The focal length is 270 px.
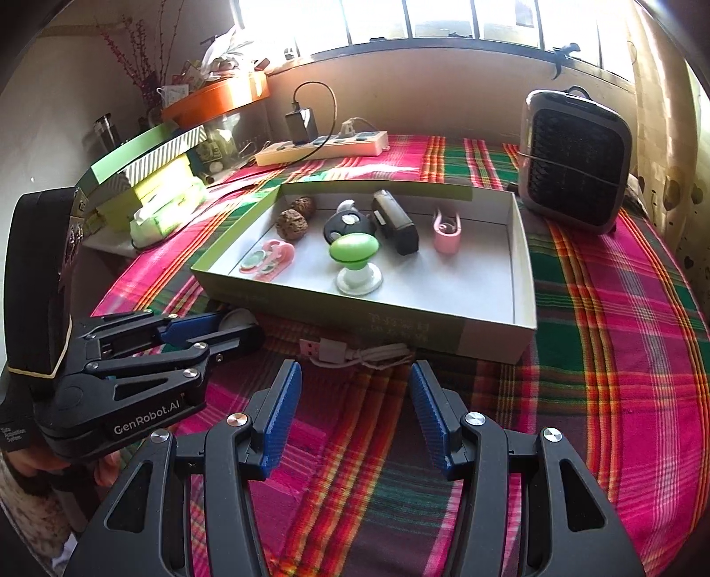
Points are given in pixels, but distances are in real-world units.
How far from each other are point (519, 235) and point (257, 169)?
1.575 ft

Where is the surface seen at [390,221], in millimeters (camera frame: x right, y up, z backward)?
(29, 58, -202)

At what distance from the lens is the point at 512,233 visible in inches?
7.47

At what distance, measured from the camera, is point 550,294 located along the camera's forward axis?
16.1 cm

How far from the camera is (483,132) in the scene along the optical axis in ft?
1.456

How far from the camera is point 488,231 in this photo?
8.43 inches

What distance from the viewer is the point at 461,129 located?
1.514 ft

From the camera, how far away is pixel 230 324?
6.73 inches

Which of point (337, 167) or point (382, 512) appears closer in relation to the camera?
point (382, 512)

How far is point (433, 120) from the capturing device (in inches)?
18.68

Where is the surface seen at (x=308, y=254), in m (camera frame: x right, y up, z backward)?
(-0.039, 0.037, -0.232)

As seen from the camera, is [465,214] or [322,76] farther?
[322,76]

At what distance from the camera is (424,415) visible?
3.69 inches

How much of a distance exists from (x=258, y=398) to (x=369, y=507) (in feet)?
0.246

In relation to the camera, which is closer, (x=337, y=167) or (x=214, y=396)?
(x=214, y=396)

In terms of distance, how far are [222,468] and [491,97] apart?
2.075ft

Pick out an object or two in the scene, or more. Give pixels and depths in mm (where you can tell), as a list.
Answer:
- coiled white USB cable (355,353)
- jar (239,318): 172 mm
- box (523,284): 145 mm

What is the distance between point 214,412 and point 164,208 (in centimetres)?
34.9
